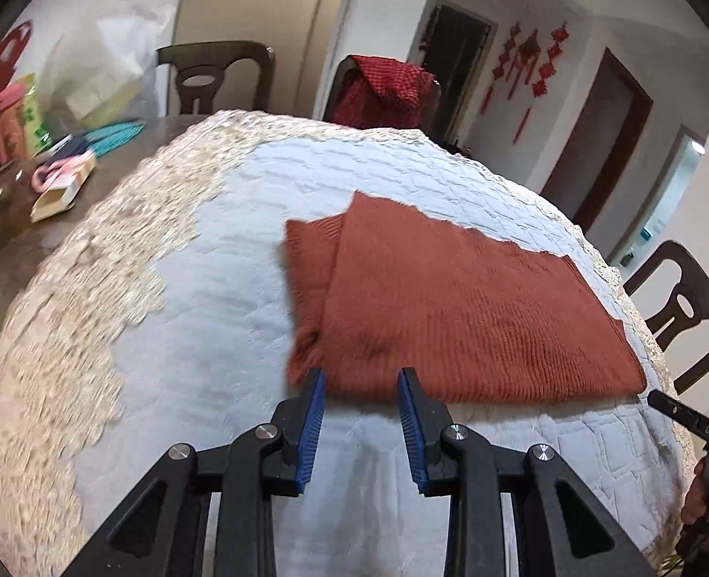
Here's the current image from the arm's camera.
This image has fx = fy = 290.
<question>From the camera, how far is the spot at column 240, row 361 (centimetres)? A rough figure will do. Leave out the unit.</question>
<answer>15</answer>
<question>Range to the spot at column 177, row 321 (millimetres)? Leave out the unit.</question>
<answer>151</answer>
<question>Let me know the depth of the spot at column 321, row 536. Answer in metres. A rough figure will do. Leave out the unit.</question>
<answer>0.09</answer>
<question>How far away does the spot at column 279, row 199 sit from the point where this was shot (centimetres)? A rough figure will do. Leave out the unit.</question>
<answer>27</answer>
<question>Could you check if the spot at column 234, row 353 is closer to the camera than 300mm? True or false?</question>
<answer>True.</answer>
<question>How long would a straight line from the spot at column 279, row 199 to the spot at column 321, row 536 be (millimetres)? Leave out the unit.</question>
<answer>265</answer>
